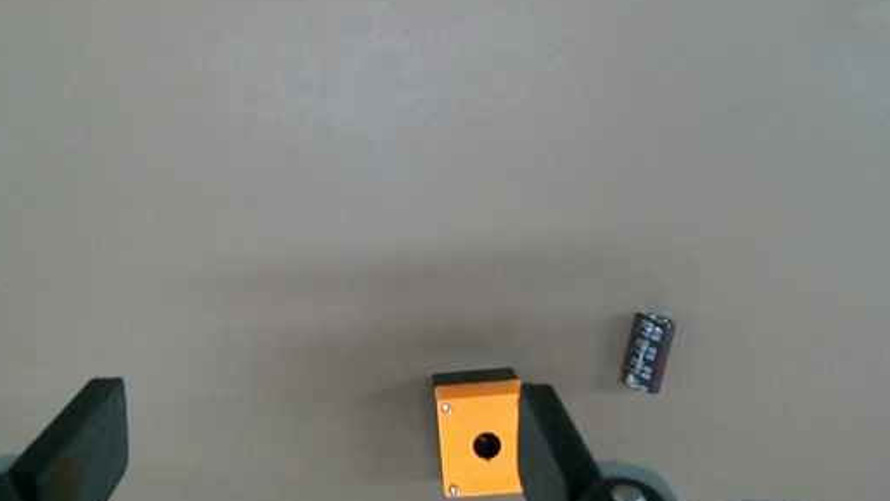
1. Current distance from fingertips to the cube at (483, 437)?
16.3 inches
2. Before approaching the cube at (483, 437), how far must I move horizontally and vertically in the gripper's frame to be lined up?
right: 4.0 inches; down: 8.1 inches
